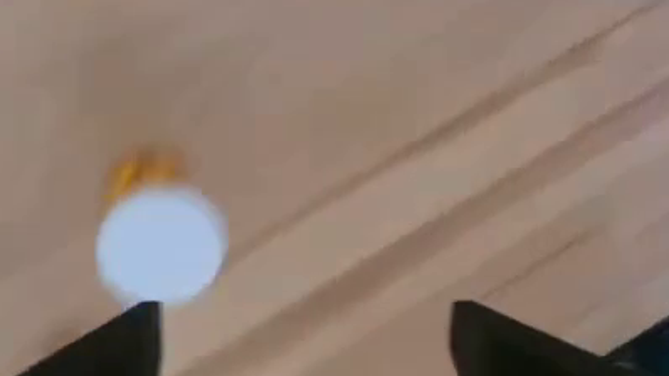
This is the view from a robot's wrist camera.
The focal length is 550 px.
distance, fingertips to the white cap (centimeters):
10
